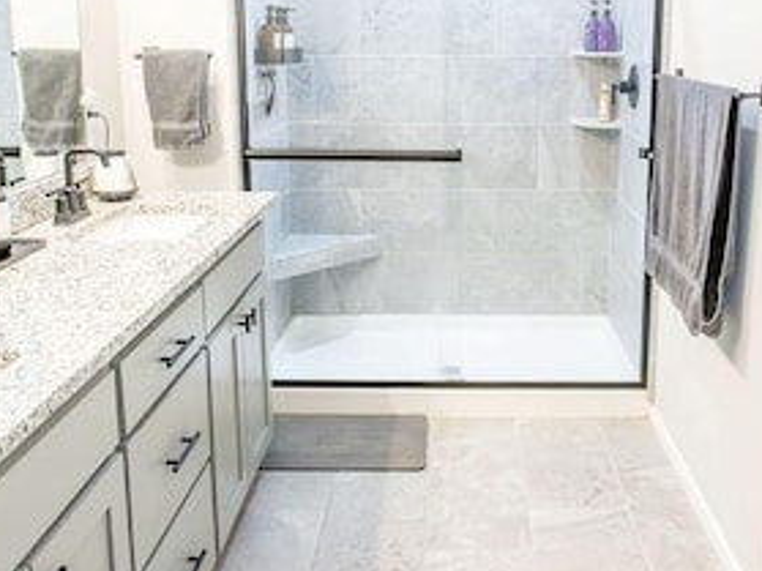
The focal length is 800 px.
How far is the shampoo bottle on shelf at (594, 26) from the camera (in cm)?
365.8
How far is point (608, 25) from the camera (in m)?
3.654
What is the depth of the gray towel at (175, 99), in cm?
280.7
